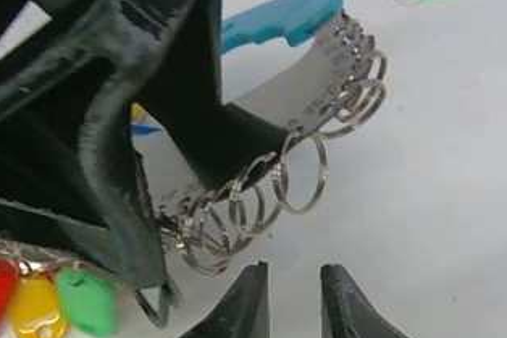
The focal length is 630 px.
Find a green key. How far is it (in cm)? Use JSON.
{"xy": [86, 295], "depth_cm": 26.0}
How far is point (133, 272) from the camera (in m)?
0.178
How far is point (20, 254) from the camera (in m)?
0.263
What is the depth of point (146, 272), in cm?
17.6
